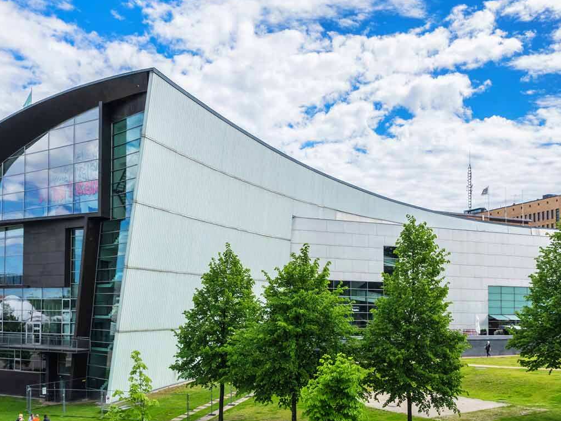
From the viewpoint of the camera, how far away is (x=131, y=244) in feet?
106

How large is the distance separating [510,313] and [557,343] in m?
33.7

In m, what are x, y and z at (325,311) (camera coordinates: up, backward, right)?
(-3.95, -22.50, 1.73)

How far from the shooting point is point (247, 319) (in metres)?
26.7

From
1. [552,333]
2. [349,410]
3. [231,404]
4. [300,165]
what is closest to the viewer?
[349,410]

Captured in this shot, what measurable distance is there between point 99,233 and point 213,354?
44.2ft

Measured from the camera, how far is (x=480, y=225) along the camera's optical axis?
7526 centimetres

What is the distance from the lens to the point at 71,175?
36.8 meters

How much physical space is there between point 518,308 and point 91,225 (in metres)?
43.4

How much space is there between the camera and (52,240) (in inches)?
1452

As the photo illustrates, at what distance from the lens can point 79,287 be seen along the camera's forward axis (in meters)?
34.5

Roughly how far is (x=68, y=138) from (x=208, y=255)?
40.2ft

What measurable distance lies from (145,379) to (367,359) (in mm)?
8973

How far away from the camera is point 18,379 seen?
125ft

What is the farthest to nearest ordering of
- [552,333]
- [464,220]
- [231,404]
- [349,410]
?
[464,220], [231,404], [552,333], [349,410]

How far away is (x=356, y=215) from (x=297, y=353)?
39990 millimetres

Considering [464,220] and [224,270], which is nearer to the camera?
[224,270]

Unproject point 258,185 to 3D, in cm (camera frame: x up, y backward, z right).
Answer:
(203, -4664, -182)

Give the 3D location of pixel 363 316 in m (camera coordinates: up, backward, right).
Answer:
(-9.56, -52.43, 7.52)

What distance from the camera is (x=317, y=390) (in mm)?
19467

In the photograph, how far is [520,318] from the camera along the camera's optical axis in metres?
28.4

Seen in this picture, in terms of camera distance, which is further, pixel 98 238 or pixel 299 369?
pixel 98 238

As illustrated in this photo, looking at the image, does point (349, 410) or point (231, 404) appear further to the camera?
point (231, 404)
